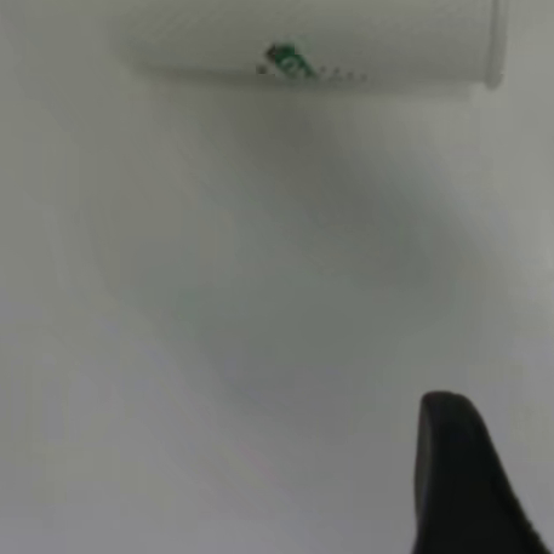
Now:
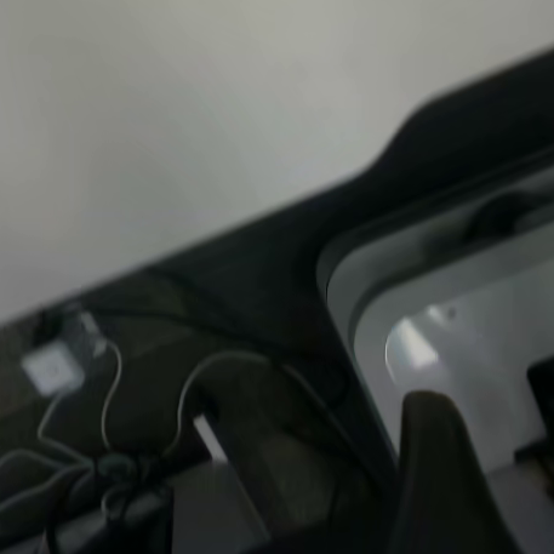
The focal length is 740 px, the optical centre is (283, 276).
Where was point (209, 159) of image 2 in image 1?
out of view
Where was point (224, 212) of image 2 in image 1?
out of view
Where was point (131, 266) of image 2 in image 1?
out of view
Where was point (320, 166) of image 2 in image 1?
out of view
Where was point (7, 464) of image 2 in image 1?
out of view
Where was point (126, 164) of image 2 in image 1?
out of view
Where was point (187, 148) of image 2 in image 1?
out of view
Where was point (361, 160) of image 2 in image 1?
out of view
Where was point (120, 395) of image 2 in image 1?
out of view
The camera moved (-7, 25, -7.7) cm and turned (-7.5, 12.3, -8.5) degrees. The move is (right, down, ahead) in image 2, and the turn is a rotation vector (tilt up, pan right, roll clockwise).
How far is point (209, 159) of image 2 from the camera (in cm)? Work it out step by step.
In image 1: out of view, so can't triangulate
Depth ≈ 44.2 cm
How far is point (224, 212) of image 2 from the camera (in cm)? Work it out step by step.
In image 1: out of view, so can't triangulate
Depth ≈ 45.2 cm
